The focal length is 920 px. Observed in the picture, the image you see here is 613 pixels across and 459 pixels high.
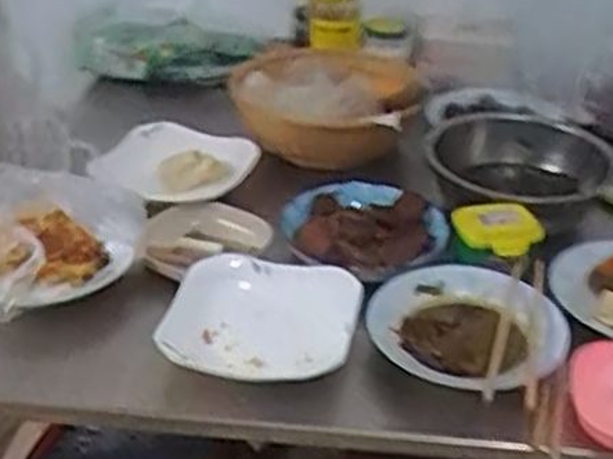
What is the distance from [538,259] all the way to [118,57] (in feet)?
2.89

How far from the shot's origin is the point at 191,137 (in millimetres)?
1370

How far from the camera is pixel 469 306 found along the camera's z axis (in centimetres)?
100.8

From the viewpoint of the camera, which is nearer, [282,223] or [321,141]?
[282,223]

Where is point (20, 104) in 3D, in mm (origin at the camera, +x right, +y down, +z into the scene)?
(-532, -233, 1753)

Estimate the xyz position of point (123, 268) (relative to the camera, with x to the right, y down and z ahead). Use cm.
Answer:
(-20.8, 4.5, 107.0)

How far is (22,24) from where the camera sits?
175.7 cm

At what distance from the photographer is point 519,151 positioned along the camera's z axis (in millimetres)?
1320

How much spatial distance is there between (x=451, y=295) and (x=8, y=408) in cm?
47.2

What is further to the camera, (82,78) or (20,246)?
(82,78)

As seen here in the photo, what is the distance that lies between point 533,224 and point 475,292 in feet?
0.39

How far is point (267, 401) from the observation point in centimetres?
90.7

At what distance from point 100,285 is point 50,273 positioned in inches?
2.24

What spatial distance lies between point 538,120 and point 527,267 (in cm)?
36.3

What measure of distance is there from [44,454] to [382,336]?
0.53m

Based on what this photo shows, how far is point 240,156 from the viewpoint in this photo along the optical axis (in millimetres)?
1345

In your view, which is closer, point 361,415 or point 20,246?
point 361,415

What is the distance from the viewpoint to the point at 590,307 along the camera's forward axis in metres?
1.00

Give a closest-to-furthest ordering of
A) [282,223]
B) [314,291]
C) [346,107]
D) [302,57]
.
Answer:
[314,291] < [282,223] < [346,107] < [302,57]

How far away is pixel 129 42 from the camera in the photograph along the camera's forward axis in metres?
1.61

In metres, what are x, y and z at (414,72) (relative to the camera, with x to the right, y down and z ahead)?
(0.171, -0.249, 1.455)

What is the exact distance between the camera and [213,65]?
1610 millimetres

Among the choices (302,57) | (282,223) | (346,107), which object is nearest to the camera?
(282,223)
